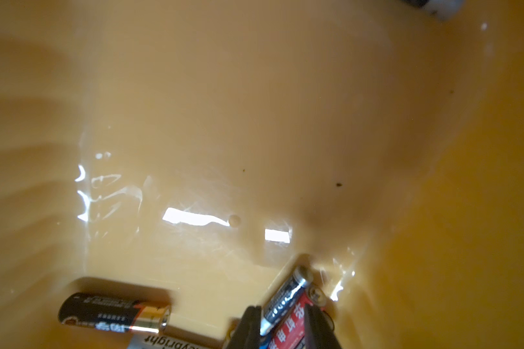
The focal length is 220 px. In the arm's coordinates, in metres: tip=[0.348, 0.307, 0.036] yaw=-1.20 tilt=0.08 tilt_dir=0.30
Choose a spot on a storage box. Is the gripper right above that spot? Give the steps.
Storage box: pixel (271, 134)
Where the gripper would land: (280, 282)
Gap right in the picture: about -0.004 m
Gap up in the picture: about 0.070 m
Picture right, in the arm's axes = (cos(yaw), sin(yaw)) = (cos(-1.20), sin(-1.20)) = (0.362, -0.932)
Picture up, in the arm's axes = (-sin(yaw), cos(yaw)) = (0.932, 0.362)
Move = gap right * picture right + gap up * picture up = -0.004 * (0.362, -0.932) + 0.070 * (0.932, 0.362) = (0.064, 0.029) m
Target = tip + move = (0.348, 0.307) + (0.064, 0.029) = (0.412, 0.336) m
Length of the move = sqrt(0.064^2 + 0.029^2) = 0.070 m
Lined up (within 0.02 m)? 0.070 >= 0.02, so no
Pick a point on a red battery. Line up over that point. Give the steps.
Red battery: pixel (287, 331)
Where the gripper would land: (280, 282)
Gap right in the picture: about 0.004 m
Gap up in the picture: about -0.025 m
Picture right, in the arm's axes = (cos(yaw), sin(yaw)) = (cos(-1.20), sin(-1.20)) = (0.362, -0.932)
Picture up, in the arm's axes = (-sin(yaw), cos(yaw)) = (0.932, 0.362)
Move = gap right * picture right + gap up * picture up = 0.004 * (0.362, -0.932) + (-0.025) * (0.932, 0.362) = (-0.022, -0.013) m
Target = tip + move = (0.348, 0.307) + (-0.022, -0.013) = (0.326, 0.294) m
Length of the move = sqrt((-0.022)^2 + (-0.013)^2) = 0.026 m
Already lined up (within 0.02 m)? 0.026 >= 0.02, so no
